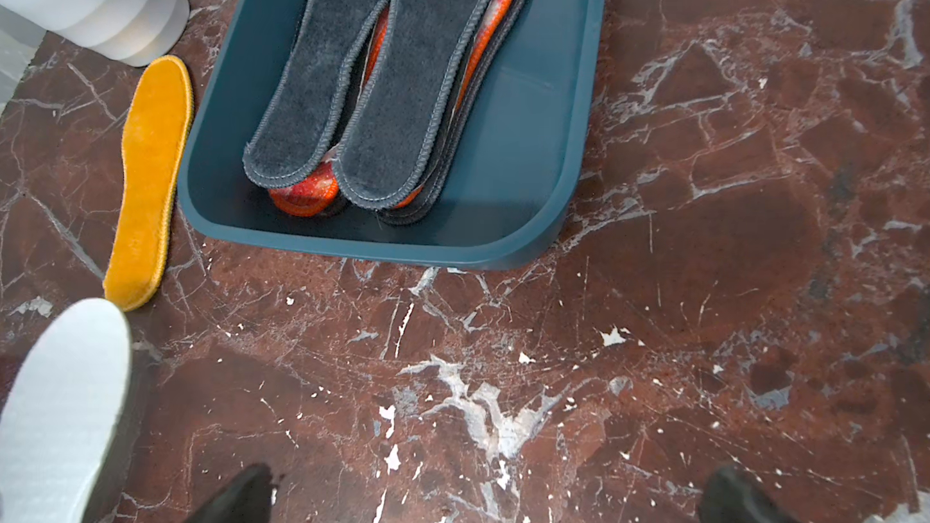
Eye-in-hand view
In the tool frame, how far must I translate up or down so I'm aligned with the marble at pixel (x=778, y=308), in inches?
1.5 inches down
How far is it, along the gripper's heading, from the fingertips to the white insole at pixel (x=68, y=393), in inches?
6.2 inches
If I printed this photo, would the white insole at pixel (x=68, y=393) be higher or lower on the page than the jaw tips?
higher
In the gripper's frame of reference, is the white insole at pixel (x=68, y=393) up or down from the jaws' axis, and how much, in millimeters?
135 millimeters down
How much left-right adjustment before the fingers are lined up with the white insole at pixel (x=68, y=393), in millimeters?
288 millimeters to the left
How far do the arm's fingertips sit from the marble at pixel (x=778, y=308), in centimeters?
19.3 centimeters
